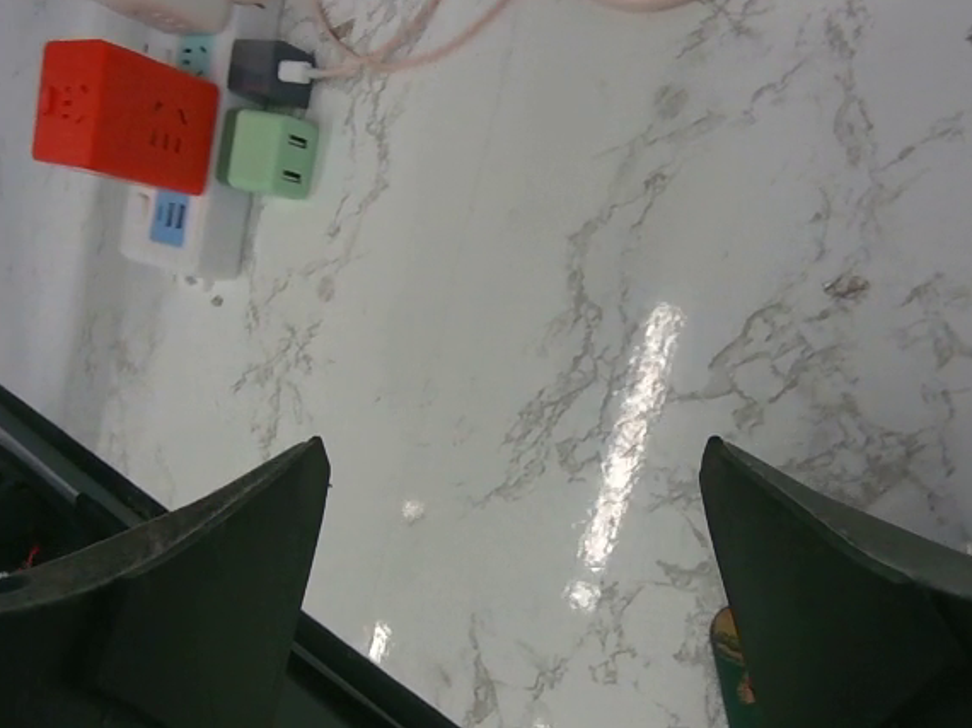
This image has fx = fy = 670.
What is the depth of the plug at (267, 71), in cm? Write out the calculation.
True span ≈ 4.0 cm
Edges: (231, 67), (309, 77)
Span in pixels = sqrt((309 - 231)^2 + (77 - 67)^2) = 79 px
Depth = focal length * true span / span in pixels = 670 * 4.0 / 79 = 33.9 cm
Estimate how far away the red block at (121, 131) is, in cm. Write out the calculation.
True span ≈ 5.7 cm
Edges: (112, 175), (139, 53)
Span in pixels = sqrt((139 - 112)^2 + (175 - 53)^2) = 125 px
Depth = focal length * true span / span in pixels = 670 * 5.7 / 125 = 30.6 cm
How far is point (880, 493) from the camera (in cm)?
21.4
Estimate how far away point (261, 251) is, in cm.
37.5
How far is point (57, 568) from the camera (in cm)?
8.2
